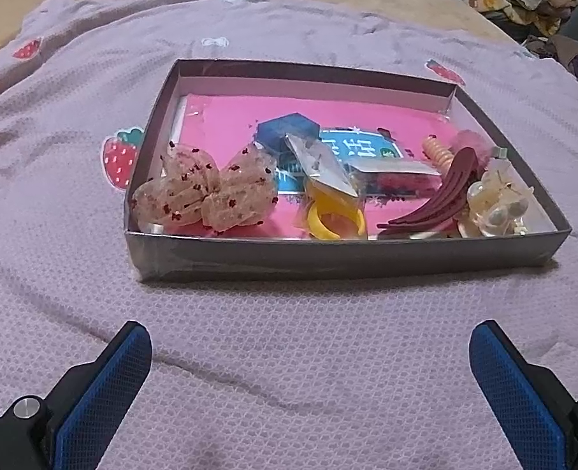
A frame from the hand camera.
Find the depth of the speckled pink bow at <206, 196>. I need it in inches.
9.0
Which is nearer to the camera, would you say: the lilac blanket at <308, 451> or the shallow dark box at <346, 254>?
lilac blanket
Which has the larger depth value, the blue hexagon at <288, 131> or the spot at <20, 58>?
spot at <20, 58>
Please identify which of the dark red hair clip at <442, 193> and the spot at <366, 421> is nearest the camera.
spot at <366, 421>
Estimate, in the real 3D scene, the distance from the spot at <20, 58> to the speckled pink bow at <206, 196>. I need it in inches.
13.7
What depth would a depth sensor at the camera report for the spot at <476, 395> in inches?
7.6
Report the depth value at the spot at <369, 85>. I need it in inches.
15.0
